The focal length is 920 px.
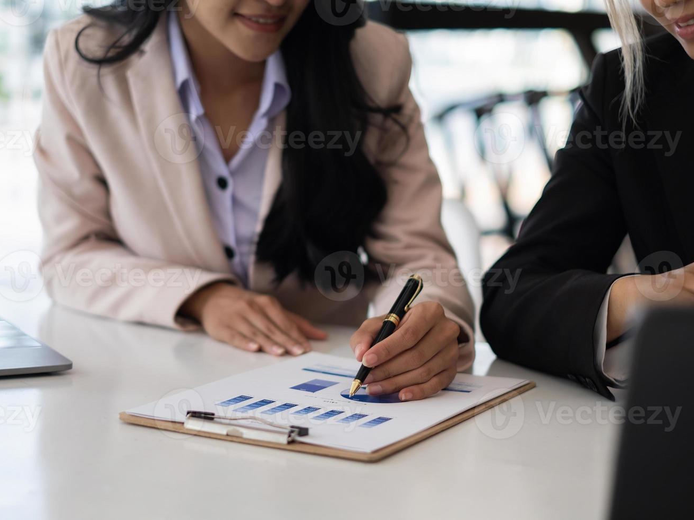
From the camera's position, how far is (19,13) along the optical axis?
368 cm

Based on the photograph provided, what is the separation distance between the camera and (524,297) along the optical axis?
1.20 meters

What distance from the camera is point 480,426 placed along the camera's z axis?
0.93 meters

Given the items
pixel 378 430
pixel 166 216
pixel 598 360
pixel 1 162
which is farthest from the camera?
pixel 1 162

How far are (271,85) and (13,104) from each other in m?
3.31

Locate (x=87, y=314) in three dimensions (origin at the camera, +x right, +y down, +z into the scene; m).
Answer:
(-0.42, 0.09, 1.46)

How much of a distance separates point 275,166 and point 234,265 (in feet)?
0.63

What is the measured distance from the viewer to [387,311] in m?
1.40

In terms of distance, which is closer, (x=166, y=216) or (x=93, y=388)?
(x=93, y=388)

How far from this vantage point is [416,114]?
5.27 ft

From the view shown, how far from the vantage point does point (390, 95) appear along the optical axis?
1614 millimetres

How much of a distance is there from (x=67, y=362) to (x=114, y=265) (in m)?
0.41

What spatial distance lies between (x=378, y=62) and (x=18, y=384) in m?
0.88

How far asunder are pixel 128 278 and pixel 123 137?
0.24 meters

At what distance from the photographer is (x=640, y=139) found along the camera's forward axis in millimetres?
1306

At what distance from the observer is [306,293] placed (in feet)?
5.30

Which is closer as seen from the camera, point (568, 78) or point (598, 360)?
point (598, 360)

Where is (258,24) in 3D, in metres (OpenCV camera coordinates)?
(-0.14, -0.37, 1.42)

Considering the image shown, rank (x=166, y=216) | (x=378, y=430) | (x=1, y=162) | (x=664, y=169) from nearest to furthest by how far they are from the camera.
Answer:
(x=378, y=430)
(x=664, y=169)
(x=166, y=216)
(x=1, y=162)

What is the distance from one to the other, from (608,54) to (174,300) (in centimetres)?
75

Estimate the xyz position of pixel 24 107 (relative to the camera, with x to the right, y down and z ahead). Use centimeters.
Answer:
(-162, -77, 451)

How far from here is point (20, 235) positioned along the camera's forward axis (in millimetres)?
4091
